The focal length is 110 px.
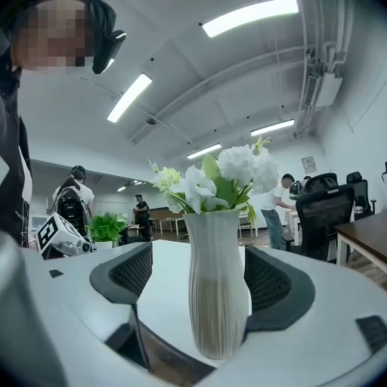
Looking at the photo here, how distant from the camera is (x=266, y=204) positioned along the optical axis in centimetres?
189.1

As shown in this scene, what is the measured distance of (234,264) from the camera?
0.125 meters

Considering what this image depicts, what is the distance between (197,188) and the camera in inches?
4.49

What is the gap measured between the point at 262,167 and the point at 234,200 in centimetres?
4.6

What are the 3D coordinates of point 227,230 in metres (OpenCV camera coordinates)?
(0.039, 0.043, 0.126)

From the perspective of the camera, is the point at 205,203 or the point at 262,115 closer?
the point at 205,203

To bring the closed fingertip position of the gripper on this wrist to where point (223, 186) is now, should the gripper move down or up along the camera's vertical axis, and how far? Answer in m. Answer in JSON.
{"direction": "up", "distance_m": 0.057}

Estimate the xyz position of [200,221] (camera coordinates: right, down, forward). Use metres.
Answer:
(0.007, 0.032, 0.126)

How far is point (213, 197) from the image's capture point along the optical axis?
4.46 inches

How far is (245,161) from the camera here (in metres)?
0.106

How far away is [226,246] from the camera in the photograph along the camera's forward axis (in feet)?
0.409

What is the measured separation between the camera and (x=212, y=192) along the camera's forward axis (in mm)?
112

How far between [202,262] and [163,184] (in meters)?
0.114

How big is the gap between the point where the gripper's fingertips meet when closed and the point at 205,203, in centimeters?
4.5

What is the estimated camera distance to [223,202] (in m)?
0.117

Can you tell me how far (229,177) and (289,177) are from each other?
237.8cm

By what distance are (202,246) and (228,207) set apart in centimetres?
5.5

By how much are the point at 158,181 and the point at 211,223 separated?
0.304 feet

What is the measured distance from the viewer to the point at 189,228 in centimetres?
13.7

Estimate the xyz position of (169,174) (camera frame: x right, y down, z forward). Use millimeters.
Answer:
(-33, -27, 156)

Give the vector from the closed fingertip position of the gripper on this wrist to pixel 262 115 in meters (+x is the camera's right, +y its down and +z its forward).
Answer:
(2.063, -2.348, 2.560)

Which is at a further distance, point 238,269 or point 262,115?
point 262,115

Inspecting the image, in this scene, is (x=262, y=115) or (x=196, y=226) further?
(x=262, y=115)

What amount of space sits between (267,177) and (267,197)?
219.4 centimetres
